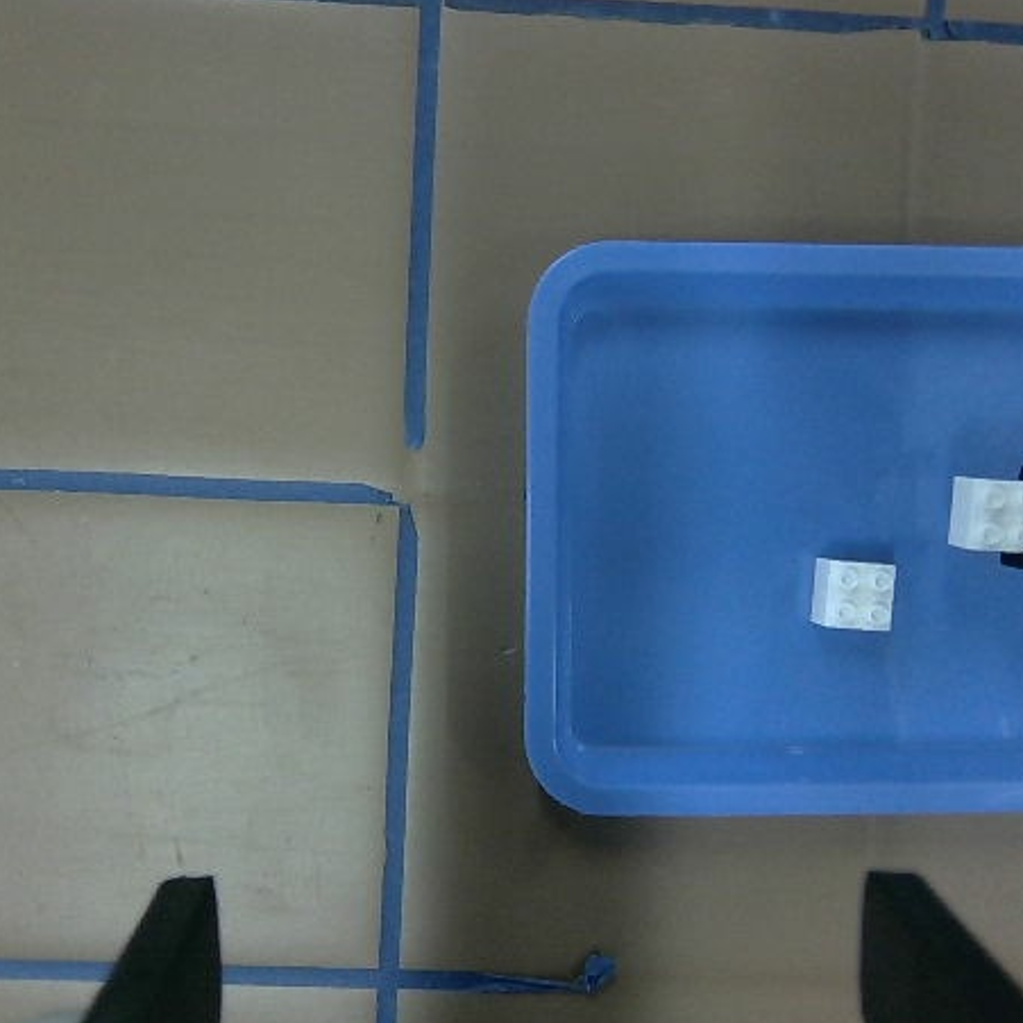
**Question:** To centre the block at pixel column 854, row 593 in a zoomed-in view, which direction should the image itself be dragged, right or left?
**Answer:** left

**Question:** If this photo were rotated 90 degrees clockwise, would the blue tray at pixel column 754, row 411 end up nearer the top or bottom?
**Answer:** bottom

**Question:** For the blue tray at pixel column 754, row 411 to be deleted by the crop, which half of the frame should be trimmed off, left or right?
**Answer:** right

